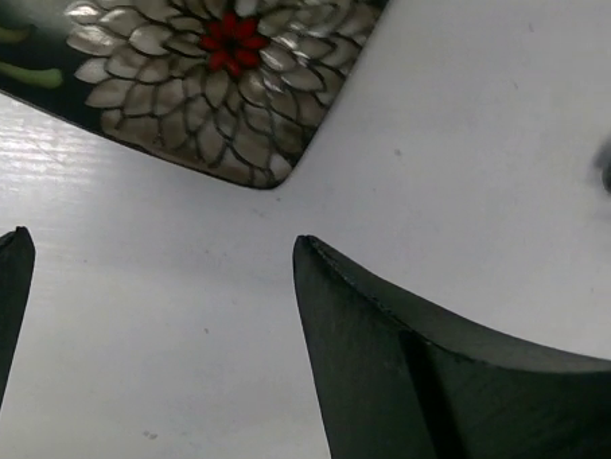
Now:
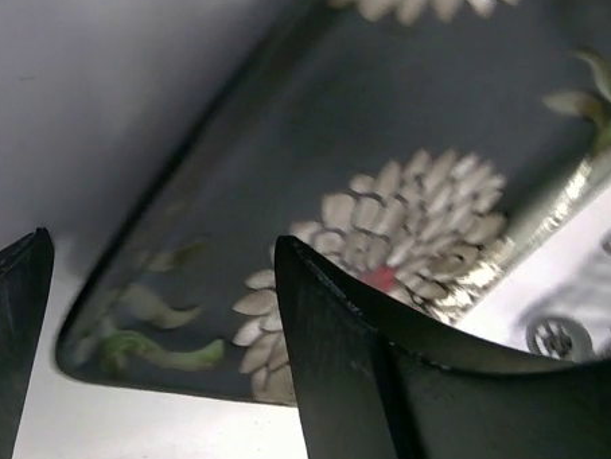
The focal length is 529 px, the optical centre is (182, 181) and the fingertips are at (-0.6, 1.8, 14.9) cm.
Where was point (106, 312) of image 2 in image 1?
out of view
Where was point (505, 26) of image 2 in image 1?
out of view
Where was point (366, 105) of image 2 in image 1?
out of view
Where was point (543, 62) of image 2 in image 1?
out of view
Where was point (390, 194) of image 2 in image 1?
out of view
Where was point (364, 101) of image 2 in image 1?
out of view
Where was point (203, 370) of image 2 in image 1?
[40, 88]
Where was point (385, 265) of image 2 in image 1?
[236, 15]
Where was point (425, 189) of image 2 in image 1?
out of view
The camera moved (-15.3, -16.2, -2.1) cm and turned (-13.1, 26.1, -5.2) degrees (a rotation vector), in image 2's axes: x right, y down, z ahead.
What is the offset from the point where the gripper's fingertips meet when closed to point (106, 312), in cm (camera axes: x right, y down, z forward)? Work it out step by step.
Same point in image 1: out of view, so can't triangulate
Estimated depth ≈ 14.6 cm
Right of the camera = (x − centre x) × depth / focal length = (106 − 182) × 14.6 / 529 = -2.1 cm
Down from the camera = (y − centre y) × depth / focal length = (312 − 181) × 14.6 / 529 = 3.6 cm
From the fingertips = (right, down, depth) − fingertips = (-2.1, 3.6, 14.6) − (-0.6, 1.8, 14.9) = (-1.5, 1.8, -0.3) cm
Between the fingers? yes
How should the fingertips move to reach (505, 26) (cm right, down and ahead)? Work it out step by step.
Same point in image 1: out of view, so can't triangulate
Estimated depth ≈ 15.8 cm
Right of the camera ≈ 9.8 cm
Down from the camera ≈ -4.7 cm
From the fingertips = (right, down, depth) − fingertips = (9.8, -4.7, 15.8) − (-0.6, 1.8, 14.9) = (10.4, -6.5, 0.9) cm
Between the fingers? no
